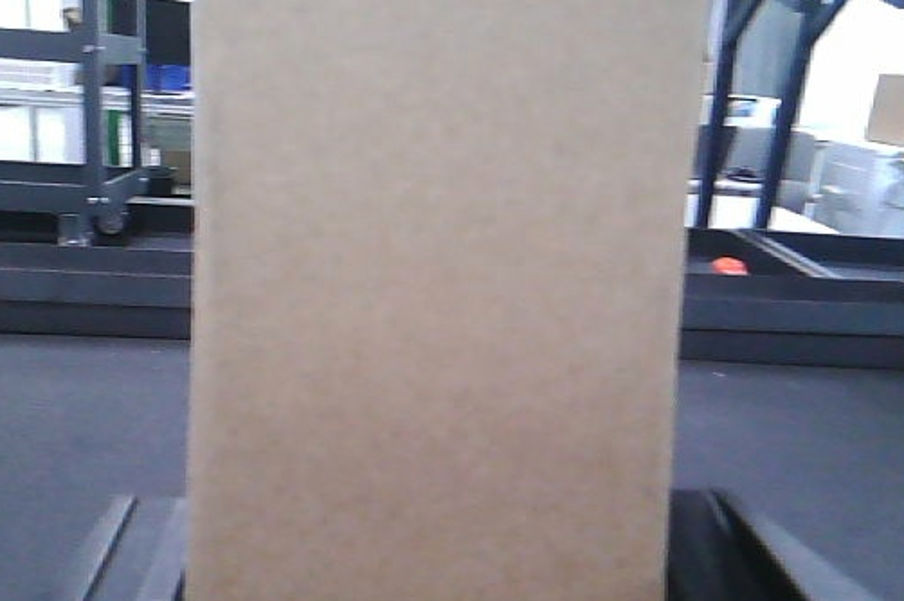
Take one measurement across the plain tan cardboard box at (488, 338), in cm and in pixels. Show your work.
Physical span ≈ 5.0 cm
Edges: (193, 334), (677, 341)
Apparent span = √((677 − 193)² + (341 − 334)²) = 484 px
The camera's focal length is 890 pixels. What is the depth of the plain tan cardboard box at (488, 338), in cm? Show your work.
Depth = focal length × physical span ÷ apparent span = 890 × 5.0 ÷ 484 = 9.2 cm
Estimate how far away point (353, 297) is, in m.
0.091
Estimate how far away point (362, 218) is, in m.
0.091
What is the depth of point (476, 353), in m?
0.092
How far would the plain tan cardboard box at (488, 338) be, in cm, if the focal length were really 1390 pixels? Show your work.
Depth = focal length × physical span ÷ apparent span = 1390 × 5.0 ÷ 484 = 14.4 cm
